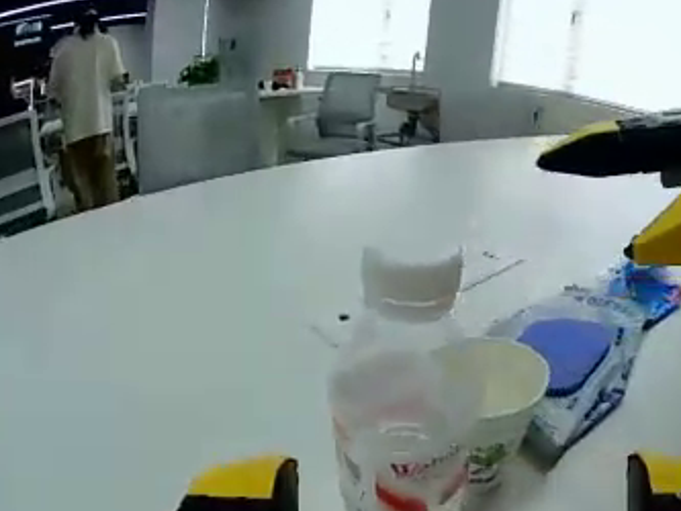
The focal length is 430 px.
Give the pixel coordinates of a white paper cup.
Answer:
(491, 391)

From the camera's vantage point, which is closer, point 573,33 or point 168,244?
point 168,244

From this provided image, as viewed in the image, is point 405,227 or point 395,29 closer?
point 405,227

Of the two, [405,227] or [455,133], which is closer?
[405,227]

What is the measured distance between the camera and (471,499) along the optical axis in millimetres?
223

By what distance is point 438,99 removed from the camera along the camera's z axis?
2.91 metres

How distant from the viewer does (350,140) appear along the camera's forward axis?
9.805 ft

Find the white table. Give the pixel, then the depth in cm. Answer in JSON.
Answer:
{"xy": [103, 360], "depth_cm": 35.4}

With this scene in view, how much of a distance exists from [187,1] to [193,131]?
470.8 cm

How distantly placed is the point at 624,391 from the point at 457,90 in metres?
2.99

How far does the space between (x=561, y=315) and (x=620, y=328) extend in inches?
2.36

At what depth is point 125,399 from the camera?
0.31 meters

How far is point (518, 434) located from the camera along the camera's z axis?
0.20 m

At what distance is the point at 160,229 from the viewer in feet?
2.08

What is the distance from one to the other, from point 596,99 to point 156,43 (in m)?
5.04

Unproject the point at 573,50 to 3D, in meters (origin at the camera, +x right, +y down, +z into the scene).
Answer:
(1.349, -1.312, 2.158)

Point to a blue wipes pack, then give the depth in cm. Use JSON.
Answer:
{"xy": [583, 354], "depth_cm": 31.1}

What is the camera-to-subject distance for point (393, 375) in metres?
0.13

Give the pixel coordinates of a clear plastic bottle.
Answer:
[399,424]

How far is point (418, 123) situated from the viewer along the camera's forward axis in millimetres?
3036

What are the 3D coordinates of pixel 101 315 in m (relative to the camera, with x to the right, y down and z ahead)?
(-0.270, 0.060, 0.419)
